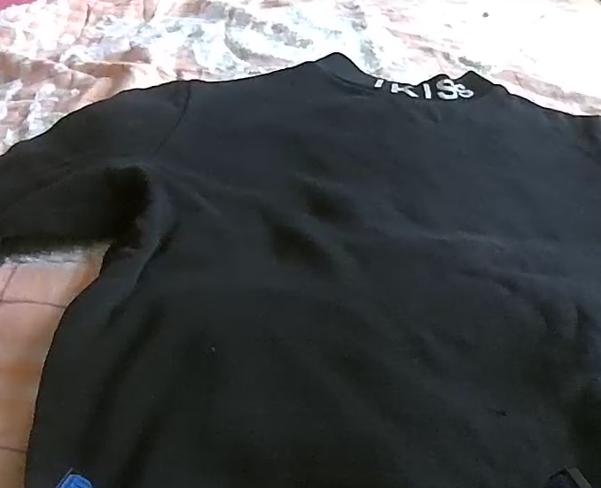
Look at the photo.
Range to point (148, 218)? About 0.260 metres
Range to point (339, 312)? About 0.236 metres
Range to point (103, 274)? About 0.238 metres
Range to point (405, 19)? About 0.646 metres
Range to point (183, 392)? About 0.201 metres
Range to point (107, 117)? About 0.357 metres
